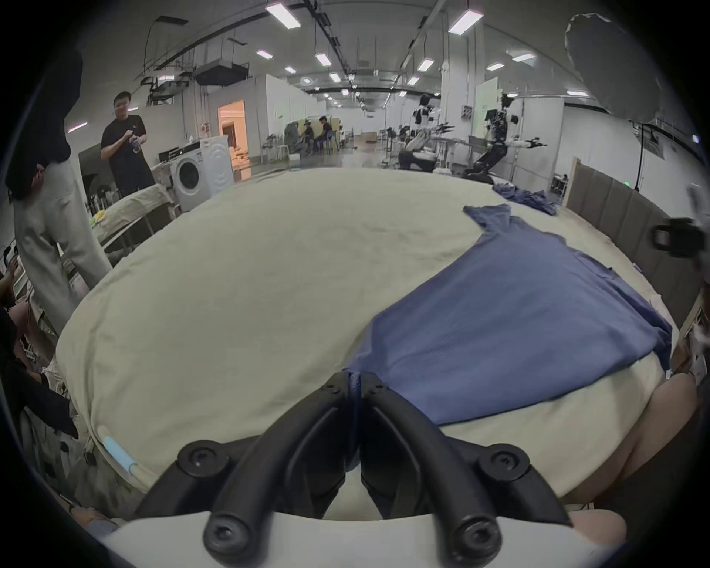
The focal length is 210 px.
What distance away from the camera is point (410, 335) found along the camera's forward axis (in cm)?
17.9

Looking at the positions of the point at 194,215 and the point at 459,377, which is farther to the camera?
the point at 194,215

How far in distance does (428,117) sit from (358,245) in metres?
4.20

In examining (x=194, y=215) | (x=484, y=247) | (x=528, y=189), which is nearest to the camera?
(x=484, y=247)

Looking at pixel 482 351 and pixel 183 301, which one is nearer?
pixel 482 351

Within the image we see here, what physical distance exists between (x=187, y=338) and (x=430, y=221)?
0.43 metres

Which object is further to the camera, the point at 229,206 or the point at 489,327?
the point at 229,206

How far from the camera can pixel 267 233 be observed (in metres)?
0.35

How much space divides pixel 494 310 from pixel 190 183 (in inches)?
117.31

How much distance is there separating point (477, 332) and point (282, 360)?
17.8cm

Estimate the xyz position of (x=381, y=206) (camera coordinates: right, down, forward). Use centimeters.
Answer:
(6.0, -17.7, 45.2)

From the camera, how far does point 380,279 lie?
0.24 m

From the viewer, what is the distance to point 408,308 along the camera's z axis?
0.20 metres

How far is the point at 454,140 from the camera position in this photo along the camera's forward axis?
290.5cm

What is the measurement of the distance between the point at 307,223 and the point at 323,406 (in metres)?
0.35

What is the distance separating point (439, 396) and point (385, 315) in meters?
0.09

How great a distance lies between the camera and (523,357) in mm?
150

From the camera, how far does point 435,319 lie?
0.631 feet

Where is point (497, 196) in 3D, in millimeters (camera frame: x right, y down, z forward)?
(570, -355, 670)

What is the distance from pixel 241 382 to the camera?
0.459 feet

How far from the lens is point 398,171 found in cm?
86.2

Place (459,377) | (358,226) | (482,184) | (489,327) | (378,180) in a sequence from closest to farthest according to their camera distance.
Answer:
(459,377) < (489,327) < (358,226) < (378,180) < (482,184)

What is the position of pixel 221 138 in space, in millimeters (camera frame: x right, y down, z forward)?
(-1661, -1824, 1849)
